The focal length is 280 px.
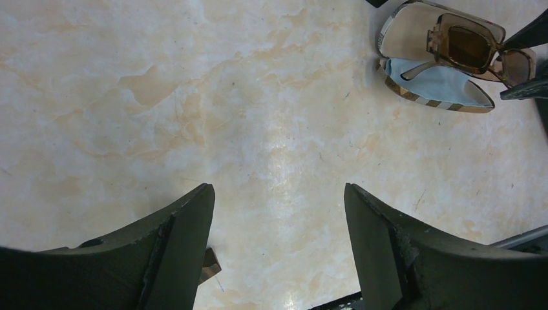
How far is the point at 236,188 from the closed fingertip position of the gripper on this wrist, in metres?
0.118

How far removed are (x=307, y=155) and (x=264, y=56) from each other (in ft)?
0.343

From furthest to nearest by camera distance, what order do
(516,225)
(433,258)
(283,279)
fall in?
(516,225), (283,279), (433,258)

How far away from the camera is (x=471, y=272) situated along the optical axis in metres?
0.052

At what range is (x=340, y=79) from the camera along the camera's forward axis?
28.9 centimetres

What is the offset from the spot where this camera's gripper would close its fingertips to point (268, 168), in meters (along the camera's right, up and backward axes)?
(-0.010, 0.006, -0.121)

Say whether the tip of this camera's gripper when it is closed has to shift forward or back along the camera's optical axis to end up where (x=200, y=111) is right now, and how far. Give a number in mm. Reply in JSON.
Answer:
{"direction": "forward", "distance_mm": 90}

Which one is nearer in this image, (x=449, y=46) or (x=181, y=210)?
(x=181, y=210)

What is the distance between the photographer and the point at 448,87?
0.284 m

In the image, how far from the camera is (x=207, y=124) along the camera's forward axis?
0.243 meters

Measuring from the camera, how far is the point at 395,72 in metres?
0.284

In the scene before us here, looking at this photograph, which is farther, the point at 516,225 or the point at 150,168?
the point at 516,225

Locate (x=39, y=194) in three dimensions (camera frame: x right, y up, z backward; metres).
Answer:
(-0.175, -0.029, -0.203)

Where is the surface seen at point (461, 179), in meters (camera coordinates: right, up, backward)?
(0.250, -0.033, -0.380)

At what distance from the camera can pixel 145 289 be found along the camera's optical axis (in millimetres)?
73

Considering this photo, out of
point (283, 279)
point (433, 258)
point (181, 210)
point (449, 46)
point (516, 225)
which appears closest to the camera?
point (433, 258)

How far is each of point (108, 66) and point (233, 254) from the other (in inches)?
7.54

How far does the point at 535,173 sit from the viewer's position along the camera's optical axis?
1.466 ft

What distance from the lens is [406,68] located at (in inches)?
11.43

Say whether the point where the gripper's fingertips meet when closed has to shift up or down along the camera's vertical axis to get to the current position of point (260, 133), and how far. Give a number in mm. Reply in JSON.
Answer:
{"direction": "up", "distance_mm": 40}

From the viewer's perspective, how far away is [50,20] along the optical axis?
194 millimetres

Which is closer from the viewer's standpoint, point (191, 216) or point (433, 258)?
point (433, 258)

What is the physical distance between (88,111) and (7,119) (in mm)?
48

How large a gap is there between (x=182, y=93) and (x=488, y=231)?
1.536 ft

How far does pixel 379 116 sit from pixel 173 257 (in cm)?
27.8

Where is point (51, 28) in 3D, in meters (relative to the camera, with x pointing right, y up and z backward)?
(-0.160, 0.089, -0.195)
